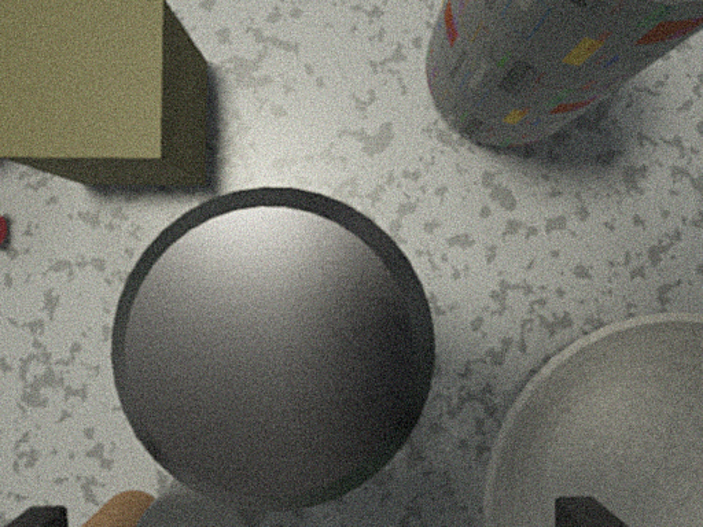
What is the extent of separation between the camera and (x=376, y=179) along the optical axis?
0.217m

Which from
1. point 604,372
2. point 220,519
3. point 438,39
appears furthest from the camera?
point 604,372

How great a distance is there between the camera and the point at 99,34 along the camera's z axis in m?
0.166

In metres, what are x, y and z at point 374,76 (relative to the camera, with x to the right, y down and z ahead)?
(0.009, -0.077, 0.218)

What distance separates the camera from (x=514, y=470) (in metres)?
0.199

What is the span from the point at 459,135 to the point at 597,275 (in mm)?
81

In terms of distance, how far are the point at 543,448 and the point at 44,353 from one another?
0.673 feet

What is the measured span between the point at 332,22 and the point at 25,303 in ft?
0.563

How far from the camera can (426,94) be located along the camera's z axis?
0.217 metres

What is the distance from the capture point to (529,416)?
198 mm

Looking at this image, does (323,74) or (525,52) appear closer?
(525,52)

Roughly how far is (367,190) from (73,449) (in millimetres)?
160

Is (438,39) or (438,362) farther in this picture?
(438,362)

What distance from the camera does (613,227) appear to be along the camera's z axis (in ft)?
0.710

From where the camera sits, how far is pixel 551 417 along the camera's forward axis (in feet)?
0.680

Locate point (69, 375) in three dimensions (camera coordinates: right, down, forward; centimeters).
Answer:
(-11.5, 4.6, 21.5)

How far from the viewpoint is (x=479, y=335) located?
215 mm
